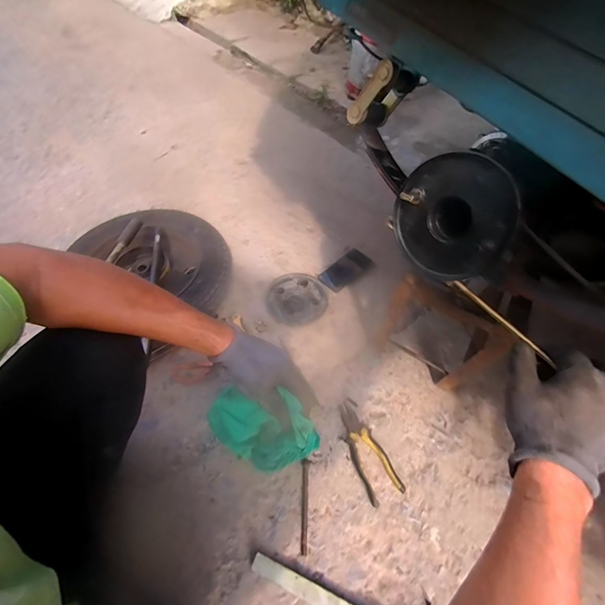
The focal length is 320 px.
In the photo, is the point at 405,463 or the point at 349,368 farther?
the point at 349,368

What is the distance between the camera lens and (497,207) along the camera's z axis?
13.17 inches

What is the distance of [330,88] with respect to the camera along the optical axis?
145.4 centimetres

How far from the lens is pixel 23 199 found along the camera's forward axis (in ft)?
3.318

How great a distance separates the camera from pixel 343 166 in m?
1.217

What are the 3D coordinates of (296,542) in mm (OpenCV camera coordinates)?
(-11, 433, 576)

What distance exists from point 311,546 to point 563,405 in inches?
19.50

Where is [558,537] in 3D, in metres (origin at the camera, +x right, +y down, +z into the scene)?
(0.199, 0.182, 0.252)

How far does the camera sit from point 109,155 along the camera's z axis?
3.980ft

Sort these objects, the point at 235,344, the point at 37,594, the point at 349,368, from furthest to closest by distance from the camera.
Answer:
the point at 349,368 → the point at 235,344 → the point at 37,594

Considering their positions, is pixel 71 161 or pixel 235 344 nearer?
pixel 235 344

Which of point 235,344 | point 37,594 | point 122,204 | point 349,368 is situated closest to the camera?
point 37,594

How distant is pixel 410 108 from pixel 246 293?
121.2 cm

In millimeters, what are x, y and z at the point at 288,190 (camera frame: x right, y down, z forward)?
(-51, -408, 1147)

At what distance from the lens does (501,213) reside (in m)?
0.333

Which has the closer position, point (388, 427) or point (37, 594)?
point (37, 594)

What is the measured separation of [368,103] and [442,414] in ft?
2.097

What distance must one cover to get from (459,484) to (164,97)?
1.860m

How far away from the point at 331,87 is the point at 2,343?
1.621 meters

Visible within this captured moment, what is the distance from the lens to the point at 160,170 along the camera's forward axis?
3.807 feet

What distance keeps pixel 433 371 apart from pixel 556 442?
0.500 m

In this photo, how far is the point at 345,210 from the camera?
108.0cm

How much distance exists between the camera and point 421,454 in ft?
2.203
